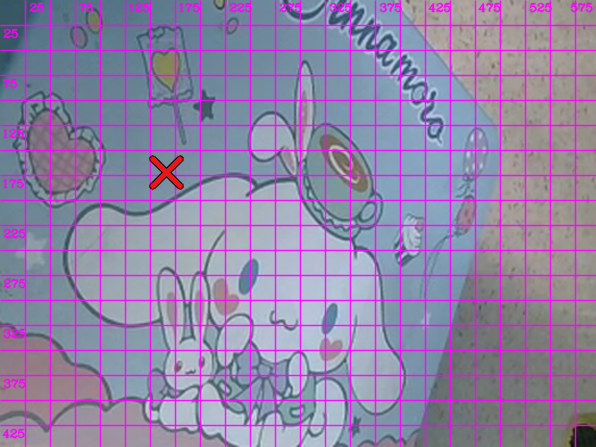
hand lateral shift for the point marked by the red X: 1 cm left
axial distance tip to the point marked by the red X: 6 cm
